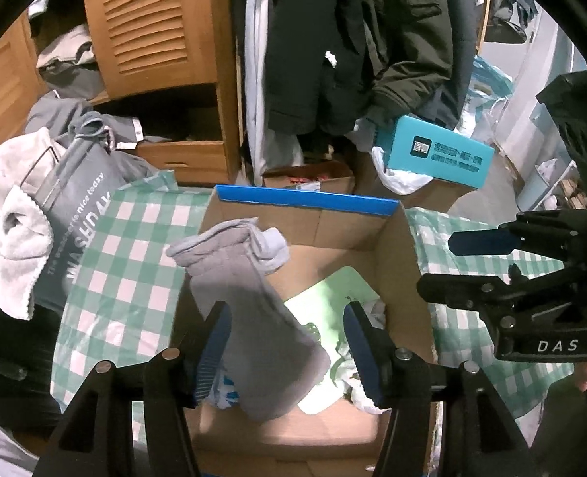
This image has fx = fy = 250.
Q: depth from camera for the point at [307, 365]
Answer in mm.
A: ~225 millimeters
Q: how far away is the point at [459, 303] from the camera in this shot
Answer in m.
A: ~0.104 meters
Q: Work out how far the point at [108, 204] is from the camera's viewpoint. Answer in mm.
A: ~360 millimeters
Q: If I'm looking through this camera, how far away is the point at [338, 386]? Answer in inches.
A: ~9.8 inches
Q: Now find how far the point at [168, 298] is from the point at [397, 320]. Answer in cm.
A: ~30.3 centimeters
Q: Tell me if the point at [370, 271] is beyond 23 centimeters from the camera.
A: yep
